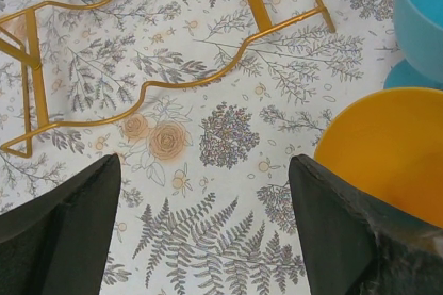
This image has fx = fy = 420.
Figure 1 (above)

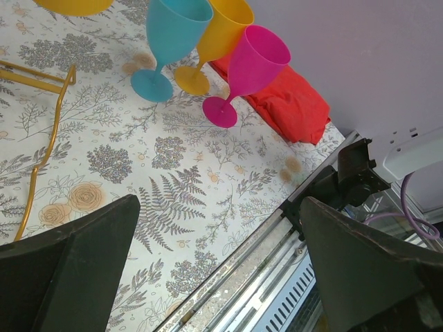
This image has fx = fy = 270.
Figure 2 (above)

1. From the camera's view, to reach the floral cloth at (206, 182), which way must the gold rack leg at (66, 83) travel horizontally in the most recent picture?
Right.
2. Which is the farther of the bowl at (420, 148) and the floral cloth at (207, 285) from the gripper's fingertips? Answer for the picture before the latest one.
The floral cloth.
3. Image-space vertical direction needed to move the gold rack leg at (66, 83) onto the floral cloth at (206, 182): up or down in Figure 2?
Down.
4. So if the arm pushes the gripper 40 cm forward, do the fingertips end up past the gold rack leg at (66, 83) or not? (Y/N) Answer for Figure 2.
Y.
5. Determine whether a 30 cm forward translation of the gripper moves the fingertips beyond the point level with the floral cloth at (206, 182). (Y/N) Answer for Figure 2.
Y.
